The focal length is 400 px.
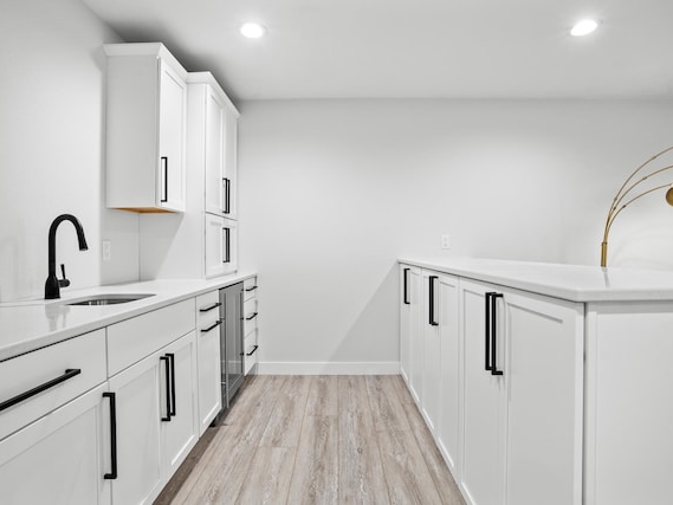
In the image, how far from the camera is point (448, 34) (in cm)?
243

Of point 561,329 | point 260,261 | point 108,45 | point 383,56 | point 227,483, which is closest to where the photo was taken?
point 561,329

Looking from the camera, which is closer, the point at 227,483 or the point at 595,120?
the point at 227,483

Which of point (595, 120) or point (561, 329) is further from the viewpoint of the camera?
point (595, 120)

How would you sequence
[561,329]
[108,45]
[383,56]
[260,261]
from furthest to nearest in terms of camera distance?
[260,261], [383,56], [108,45], [561,329]

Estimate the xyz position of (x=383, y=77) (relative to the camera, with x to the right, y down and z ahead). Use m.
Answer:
(0.36, -1.32, 3.01)

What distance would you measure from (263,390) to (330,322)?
2.59 feet

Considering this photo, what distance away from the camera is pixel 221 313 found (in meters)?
2.34

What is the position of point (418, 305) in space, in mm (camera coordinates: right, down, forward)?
(521, 340, 2550)

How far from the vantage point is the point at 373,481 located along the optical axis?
1791 millimetres

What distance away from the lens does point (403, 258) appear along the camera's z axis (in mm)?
3134

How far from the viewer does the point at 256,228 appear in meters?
3.40

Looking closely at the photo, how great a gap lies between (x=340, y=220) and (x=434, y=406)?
5.93 ft

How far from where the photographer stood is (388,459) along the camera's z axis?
6.49 feet

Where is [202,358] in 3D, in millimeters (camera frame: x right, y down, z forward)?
(-682, 543, 2042)

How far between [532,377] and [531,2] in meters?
2.05

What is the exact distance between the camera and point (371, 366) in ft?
11.1

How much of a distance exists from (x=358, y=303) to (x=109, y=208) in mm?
1995

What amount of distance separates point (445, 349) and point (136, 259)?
195 cm

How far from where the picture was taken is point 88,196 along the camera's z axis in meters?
2.07

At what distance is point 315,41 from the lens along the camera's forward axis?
251cm

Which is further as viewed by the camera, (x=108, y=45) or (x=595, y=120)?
(x=595, y=120)

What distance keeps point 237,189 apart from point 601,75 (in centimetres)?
298
